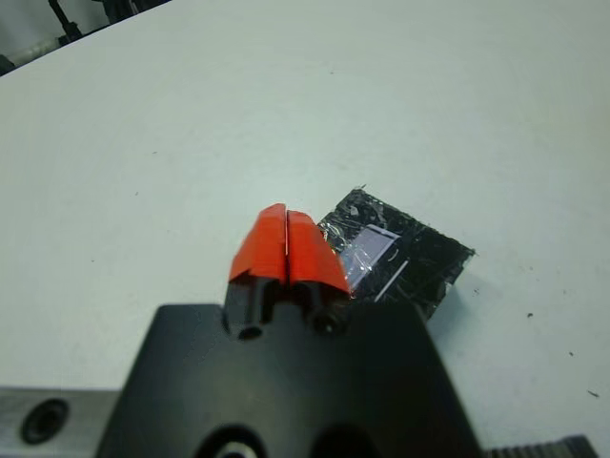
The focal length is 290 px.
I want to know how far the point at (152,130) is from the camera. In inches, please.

Around 10 in.

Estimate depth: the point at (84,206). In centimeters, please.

The camera is 21 cm from the point at (84,206).

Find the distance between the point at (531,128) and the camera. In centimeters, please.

Its depth is about 20 cm.

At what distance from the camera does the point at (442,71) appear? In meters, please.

It's roughly 0.25 m from the lens.

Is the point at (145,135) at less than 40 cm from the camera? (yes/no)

Yes.

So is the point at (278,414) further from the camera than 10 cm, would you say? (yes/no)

No.

